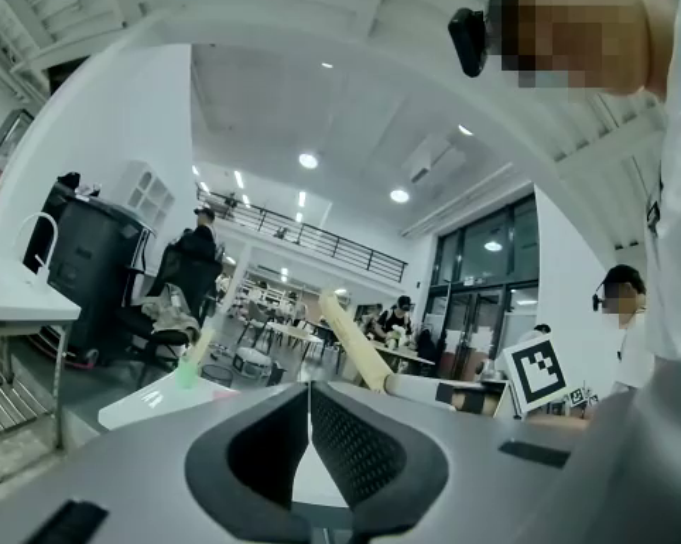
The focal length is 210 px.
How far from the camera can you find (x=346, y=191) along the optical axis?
7.648 meters

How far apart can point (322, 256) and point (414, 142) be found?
14.669 feet

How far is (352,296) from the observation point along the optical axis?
27.697ft

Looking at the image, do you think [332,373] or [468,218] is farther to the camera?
[468,218]

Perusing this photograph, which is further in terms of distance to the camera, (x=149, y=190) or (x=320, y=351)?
(x=320, y=351)

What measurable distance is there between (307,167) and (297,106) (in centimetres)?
217.7

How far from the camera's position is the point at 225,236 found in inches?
256.63

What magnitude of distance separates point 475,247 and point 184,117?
7290 mm

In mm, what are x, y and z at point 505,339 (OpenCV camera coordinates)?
(3441, 1364, 3824)

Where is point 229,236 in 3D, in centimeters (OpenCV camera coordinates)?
(-371.7, -122.2, 653.7)

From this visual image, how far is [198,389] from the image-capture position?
59.5cm

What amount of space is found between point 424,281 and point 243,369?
6140 mm

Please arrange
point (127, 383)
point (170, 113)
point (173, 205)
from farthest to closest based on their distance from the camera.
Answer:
point (173, 205), point (170, 113), point (127, 383)

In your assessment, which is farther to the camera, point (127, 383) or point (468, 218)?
point (468, 218)

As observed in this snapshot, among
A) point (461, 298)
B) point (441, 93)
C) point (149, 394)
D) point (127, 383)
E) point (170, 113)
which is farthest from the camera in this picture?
point (461, 298)

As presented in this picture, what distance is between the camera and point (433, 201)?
7000mm

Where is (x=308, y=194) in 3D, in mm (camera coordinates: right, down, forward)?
(-1162, -2962, 7752)

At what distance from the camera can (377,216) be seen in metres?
8.528

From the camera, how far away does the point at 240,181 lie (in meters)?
7.376

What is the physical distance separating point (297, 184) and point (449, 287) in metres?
6.319

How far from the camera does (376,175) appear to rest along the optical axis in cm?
686.1

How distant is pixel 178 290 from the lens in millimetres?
1424

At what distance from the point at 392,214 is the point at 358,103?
4.265 m
